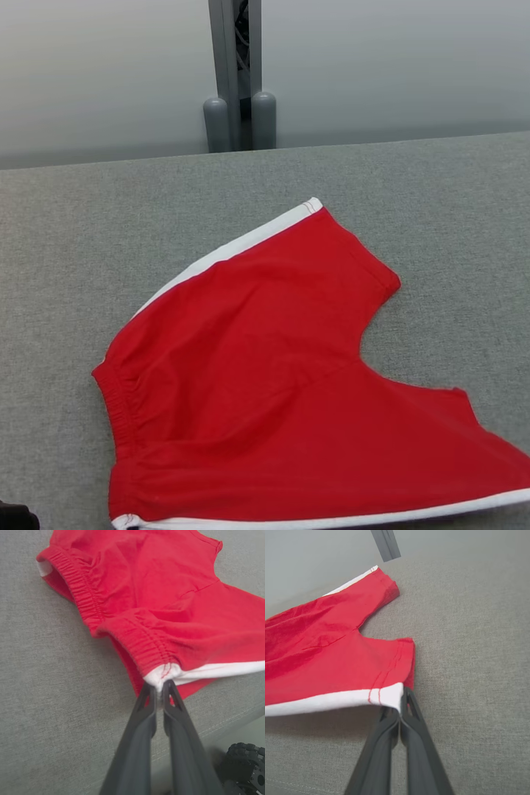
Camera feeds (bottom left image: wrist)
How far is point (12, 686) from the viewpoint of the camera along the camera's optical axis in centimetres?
17.1

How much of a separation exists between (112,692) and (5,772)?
0.349 feet

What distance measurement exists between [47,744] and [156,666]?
12.9cm

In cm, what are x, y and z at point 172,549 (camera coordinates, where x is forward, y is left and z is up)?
(27.9, -6.3, 17.6)

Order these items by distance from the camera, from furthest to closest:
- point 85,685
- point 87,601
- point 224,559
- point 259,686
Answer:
point 224,559 > point 259,686 > point 85,685 > point 87,601

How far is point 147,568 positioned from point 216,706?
0.21 m

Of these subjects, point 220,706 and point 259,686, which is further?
point 259,686

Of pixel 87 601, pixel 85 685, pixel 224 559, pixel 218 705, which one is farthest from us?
pixel 224 559

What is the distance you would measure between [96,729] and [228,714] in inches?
6.78

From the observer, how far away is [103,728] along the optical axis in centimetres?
18.2

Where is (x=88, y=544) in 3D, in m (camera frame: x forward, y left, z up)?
(0.204, 0.046, 0.126)

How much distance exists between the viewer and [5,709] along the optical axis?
0.542 feet

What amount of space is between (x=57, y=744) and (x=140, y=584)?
0.646 ft

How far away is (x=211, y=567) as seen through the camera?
0.963ft

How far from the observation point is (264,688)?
0.26 m

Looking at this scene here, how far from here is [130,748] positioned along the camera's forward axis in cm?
6.3

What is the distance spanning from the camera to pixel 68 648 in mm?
193

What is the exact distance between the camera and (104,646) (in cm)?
20.5

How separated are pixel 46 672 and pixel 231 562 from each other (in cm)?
38.7

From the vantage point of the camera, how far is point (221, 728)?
0.721 ft

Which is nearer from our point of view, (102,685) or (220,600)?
(102,685)

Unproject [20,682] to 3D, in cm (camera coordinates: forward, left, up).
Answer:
(17.4, 9.7, -1.8)

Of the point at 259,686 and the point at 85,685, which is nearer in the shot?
the point at 85,685
